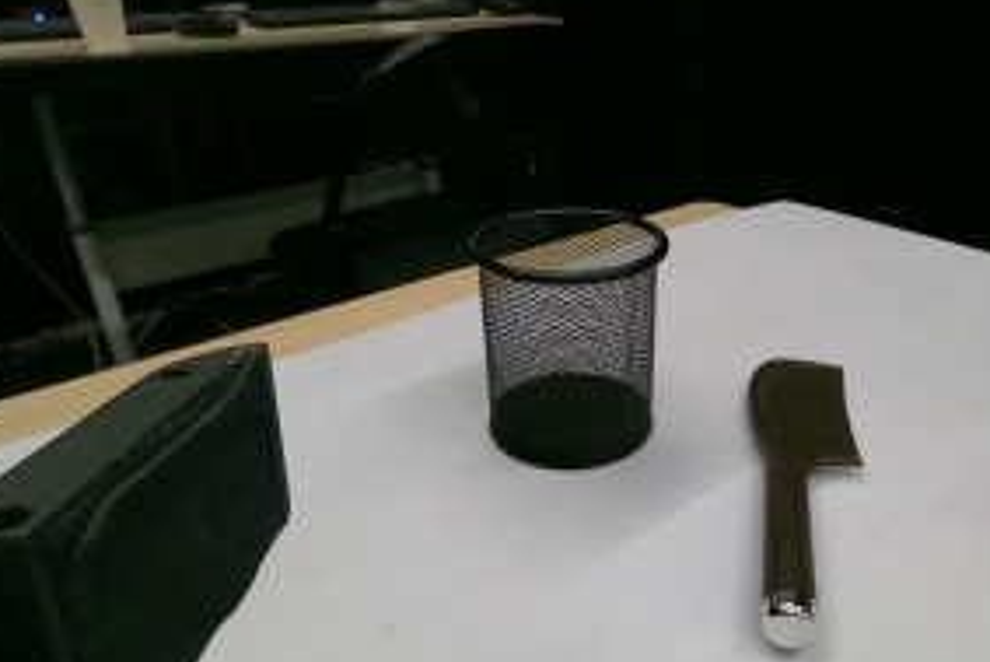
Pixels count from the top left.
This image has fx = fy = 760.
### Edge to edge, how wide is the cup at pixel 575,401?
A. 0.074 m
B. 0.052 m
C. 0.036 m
A

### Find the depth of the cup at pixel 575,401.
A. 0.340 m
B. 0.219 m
A

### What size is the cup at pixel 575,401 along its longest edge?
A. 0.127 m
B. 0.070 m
A

